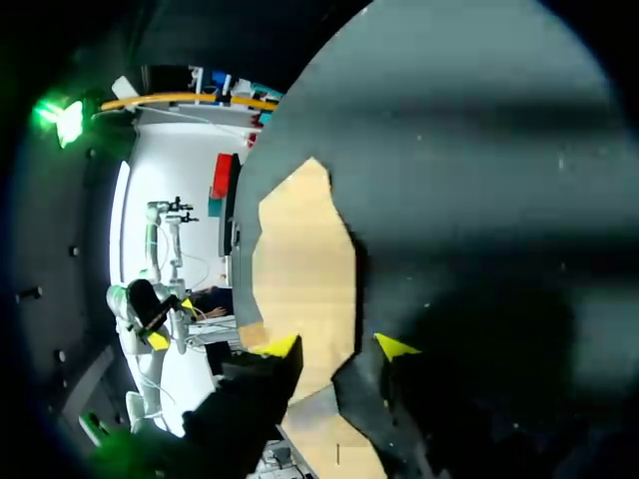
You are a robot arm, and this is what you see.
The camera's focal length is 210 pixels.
Prompt: Distance between the spot at (315, 352) and the box @ (300, 248) please
[A] 0.148 metres
[B] 0.094 metres
Response: B

Prompt: Is the box @ (300, 248) nearer the camera than the spot at (249, 311) is?
[A] Yes
[B] No
Response: A

Prompt: Need the closer of the spot at (419, 118) and the spot at (361, 319) to the camera.
[A] the spot at (361, 319)
[B] the spot at (419, 118)
Response: B

Prompt: Say the depth of the spot at (480, 250).
[A] 0.042 metres
[B] 0.065 metres
Response: B

Prompt: the depth at the spot at (371, 386)?
[A] 0.112 metres
[B] 0.218 metres
[C] 0.058 metres
Response: A

Prompt: Figure out whether the spot at (205, 277) or the spot at (315, 352) is nearer the camera.
[A] the spot at (205, 277)
[B] the spot at (315, 352)
Response: B

Prompt: If you measured straight from the spot at (249, 311) to the spot at (480, 250) with a ruler, what would you get?
[A] 0.475 metres
[B] 0.815 metres
Response: A

